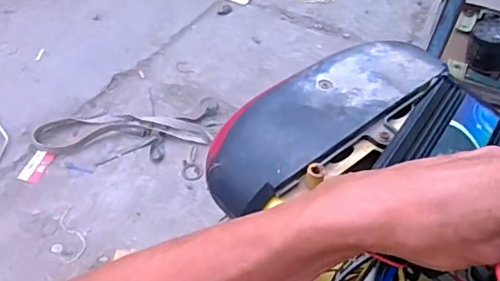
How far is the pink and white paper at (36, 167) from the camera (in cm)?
118.5
